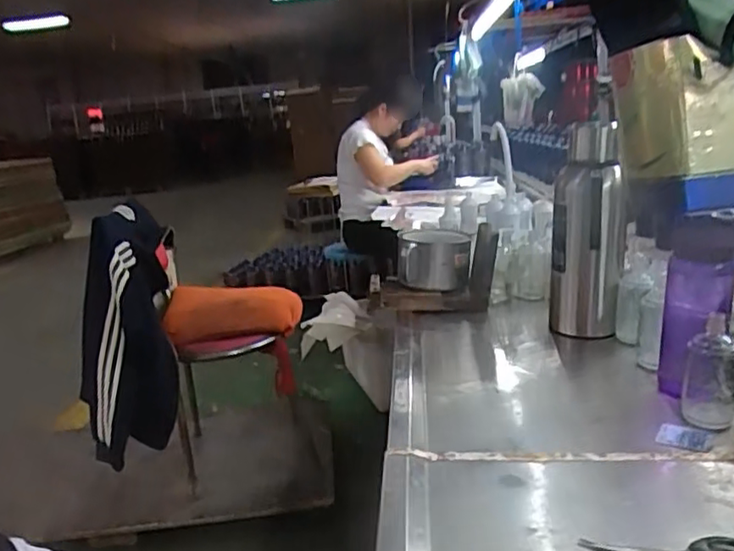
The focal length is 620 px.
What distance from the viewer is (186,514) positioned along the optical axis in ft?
5.29

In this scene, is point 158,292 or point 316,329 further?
point 316,329

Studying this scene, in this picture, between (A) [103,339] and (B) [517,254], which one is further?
(A) [103,339]

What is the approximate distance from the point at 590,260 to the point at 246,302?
104.5cm

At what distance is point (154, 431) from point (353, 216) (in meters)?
1.54

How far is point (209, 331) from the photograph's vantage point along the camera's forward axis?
1.65 m

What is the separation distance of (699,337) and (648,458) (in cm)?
15.5

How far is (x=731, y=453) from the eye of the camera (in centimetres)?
64.4

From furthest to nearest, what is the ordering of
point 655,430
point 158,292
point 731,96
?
point 158,292 → point 655,430 → point 731,96

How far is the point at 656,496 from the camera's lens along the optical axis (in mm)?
588

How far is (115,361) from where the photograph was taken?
1.47 metres

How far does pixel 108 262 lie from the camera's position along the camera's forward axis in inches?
55.70

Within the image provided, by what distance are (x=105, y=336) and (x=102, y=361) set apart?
0.204ft

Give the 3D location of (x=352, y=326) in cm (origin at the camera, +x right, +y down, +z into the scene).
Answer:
(-5.1, 17.5, 212.4)

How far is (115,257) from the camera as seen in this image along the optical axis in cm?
142.2

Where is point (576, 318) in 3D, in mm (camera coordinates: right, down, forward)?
(326, 66, 965)

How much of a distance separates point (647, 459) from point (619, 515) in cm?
9.6

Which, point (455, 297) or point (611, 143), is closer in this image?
point (611, 143)

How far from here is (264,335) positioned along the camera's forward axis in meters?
1.62

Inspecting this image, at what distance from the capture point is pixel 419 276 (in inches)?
45.28

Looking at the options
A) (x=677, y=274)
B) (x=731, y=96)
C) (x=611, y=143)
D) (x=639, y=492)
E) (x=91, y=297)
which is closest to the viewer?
(x=731, y=96)

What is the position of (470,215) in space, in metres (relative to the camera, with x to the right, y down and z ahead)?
(0.296, -0.170, 1.770)

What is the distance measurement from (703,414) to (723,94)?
38.5 centimetres
